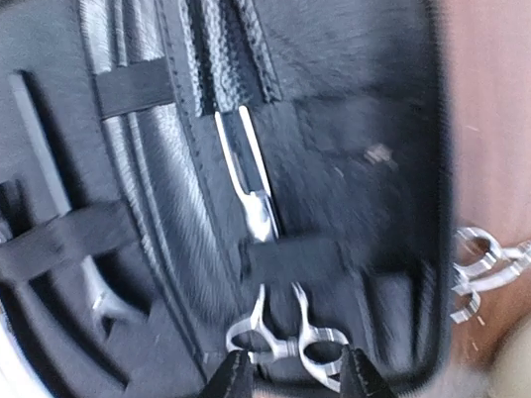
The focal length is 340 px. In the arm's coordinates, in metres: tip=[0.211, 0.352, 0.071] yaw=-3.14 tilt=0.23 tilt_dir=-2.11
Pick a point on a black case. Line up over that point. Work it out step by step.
Black case: pixel (131, 44)
Spot straight below the gripper: (284, 297)
Offset right in the picture ≈ -0.053 m
Offset up in the picture ≈ 0.101 m
Picture right, in the arm's axes = (cos(yaw), sin(yaw)) = (cos(-3.14), sin(-3.14)) = (-1.000, -0.002)
Picture up, in the arm's axes = (-sin(yaw), cos(yaw)) = (0.002, -1.000)
Move = offset right × picture right + offset up × picture up = -0.053 × (-1.000, -0.002) + 0.101 × (0.002, -1.000) = (0.053, -0.101) m
Goal = tip + move = (0.211, 0.352) + (0.053, -0.101) = (0.264, 0.251) m
Length of the move = √(0.053² + (-0.101)²) = 0.114 m
Lined up before moving (within 0.02 m)? 0.114 ≥ 0.02, so no
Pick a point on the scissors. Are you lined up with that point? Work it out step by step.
Scissors: pixel (293, 346)
Spot straight below the gripper: (284, 297)
Offset right in the picture ≈ 0.004 m
Offset up in the picture ≈ -0.027 m
Picture right, in the arm's axes = (cos(yaw), sin(yaw)) = (cos(-3.14), sin(-3.14)) = (-1.000, -0.002)
Picture up, in the arm's axes = (-sin(yaw), cos(yaw)) = (0.002, -1.000)
Move = offset right × picture right + offset up × picture up = 0.004 × (-1.000, -0.002) + (-0.027) × (0.002, -1.000) = (-0.004, 0.027) m
Goal = tip + move = (0.211, 0.352) + (-0.004, 0.027) = (0.207, 0.379) m
Length of the move = √((-0.004)² + 0.027²) = 0.027 m
Lined up (within 0.02 m)? 0.027 ≥ 0.02, so no
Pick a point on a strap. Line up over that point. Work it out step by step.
Strap: pixel (138, 87)
Spot straight below the gripper: (284, 297)
Offset right in the picture ≈ -0.050 m
Offset up in the picture ≈ 0.084 m
Picture right, in the arm's axes = (cos(yaw), sin(yaw)) = (cos(-3.14), sin(-3.14)) = (-1.000, -0.002)
Picture up, in the arm's axes = (-sin(yaw), cos(yaw)) = (0.002, -1.000)
Move = offset right × picture right + offset up × picture up = -0.050 × (-1.000, -0.002) + 0.084 × (0.002, -1.000) = (0.050, -0.084) m
Goal = tip + move = (0.211, 0.352) + (0.050, -0.084) = (0.261, 0.268) m
Length of the move = √(0.050² + (-0.084)²) = 0.098 m
Lined up before moving (within 0.02 m)? 0.098 ≥ 0.02, so no
